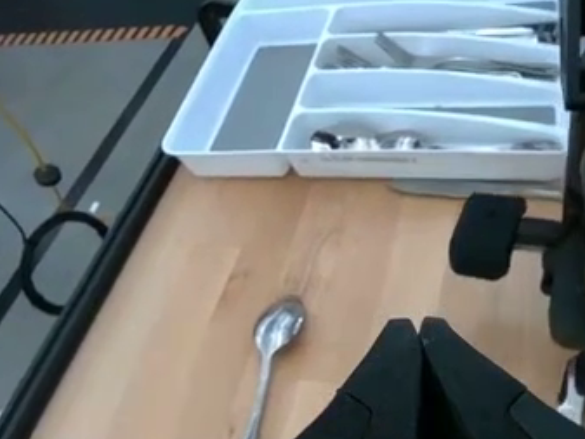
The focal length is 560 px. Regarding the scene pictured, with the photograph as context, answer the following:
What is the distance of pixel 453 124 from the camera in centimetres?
50.7

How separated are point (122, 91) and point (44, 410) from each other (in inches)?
79.66

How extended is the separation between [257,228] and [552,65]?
0.34 m

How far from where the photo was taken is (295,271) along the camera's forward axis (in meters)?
0.49

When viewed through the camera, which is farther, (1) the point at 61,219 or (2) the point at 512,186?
(1) the point at 61,219

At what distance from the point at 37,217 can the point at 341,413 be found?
83.02 inches

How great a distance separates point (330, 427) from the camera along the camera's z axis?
6.3 centimetres

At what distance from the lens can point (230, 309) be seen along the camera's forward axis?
0.48m

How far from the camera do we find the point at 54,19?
2.87 m

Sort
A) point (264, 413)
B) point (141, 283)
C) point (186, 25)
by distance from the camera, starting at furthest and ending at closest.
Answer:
point (186, 25) → point (141, 283) → point (264, 413)

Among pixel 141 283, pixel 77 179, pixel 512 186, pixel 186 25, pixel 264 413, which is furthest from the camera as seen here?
pixel 186 25

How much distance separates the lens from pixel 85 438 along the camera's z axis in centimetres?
44.7

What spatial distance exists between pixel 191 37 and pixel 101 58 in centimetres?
40.4

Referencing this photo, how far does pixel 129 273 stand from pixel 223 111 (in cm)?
21.0

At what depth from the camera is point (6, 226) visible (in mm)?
2019

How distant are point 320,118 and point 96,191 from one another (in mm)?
1597

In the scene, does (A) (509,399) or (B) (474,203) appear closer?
(A) (509,399)

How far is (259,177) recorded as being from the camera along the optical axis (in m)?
0.57

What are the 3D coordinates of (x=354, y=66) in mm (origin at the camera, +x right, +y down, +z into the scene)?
(67, -159, 595)

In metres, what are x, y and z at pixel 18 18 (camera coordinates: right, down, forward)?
(-1.314, -0.973, 2.977)

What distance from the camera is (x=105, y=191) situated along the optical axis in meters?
1.98

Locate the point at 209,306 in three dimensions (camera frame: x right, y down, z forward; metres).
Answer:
(-0.069, 0.075, 0.492)

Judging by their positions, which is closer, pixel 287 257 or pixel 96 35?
pixel 287 257
